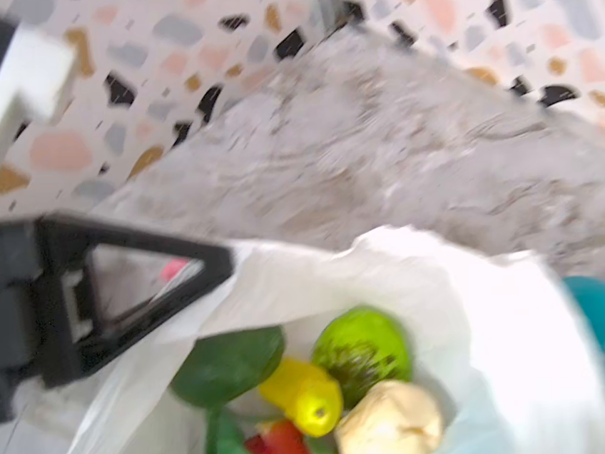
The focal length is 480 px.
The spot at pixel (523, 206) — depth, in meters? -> 0.45 m
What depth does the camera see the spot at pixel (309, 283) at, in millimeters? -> 300 mm
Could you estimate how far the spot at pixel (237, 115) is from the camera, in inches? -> 26 in
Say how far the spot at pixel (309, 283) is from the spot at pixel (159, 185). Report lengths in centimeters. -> 36 cm
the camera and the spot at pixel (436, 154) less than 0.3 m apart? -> no
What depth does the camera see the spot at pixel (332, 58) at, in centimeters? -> 68 cm
